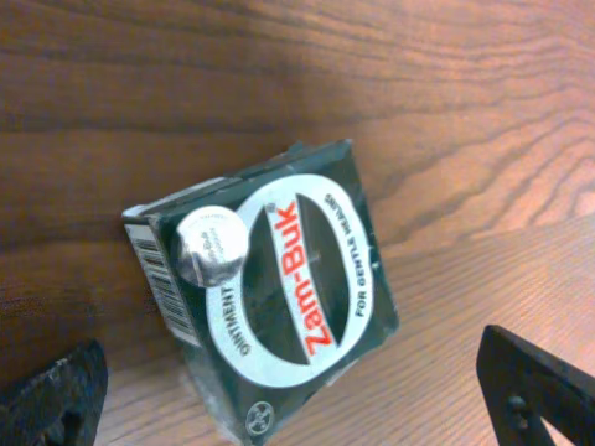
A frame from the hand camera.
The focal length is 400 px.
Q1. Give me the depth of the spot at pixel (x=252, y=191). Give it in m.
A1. 0.096 m

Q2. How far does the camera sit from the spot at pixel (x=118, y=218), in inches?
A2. 3.9 in

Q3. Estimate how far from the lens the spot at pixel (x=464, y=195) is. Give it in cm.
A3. 20.6 cm

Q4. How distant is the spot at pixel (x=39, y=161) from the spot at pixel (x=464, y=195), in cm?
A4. 18.5 cm

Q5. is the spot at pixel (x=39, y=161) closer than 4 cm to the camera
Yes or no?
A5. no

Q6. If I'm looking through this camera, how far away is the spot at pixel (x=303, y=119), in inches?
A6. 5.4 in

